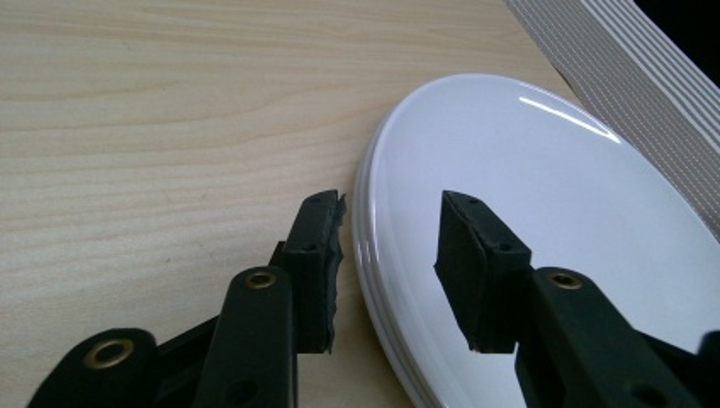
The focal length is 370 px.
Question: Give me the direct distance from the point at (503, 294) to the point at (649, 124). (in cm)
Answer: ~33.9cm

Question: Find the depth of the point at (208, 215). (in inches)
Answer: About 5.3in.

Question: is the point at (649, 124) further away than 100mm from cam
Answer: Yes.

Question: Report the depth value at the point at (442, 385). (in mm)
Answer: I'd say 95mm.

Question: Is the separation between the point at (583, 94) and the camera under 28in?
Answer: Yes.

